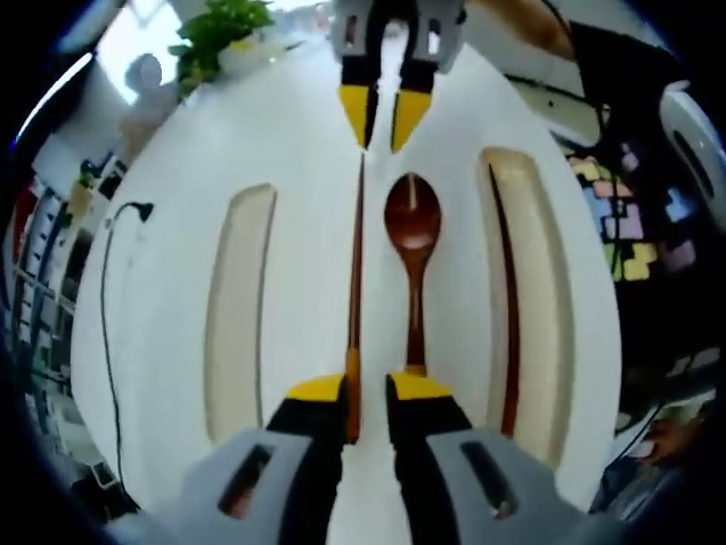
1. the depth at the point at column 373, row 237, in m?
Roughly 0.167 m
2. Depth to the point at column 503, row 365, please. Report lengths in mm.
Roughly 116 mm
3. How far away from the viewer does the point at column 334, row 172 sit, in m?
Roughly 0.200 m
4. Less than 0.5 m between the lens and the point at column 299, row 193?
Yes
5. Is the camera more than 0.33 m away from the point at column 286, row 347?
No
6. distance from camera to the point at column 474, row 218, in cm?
Roughly 15.6 cm
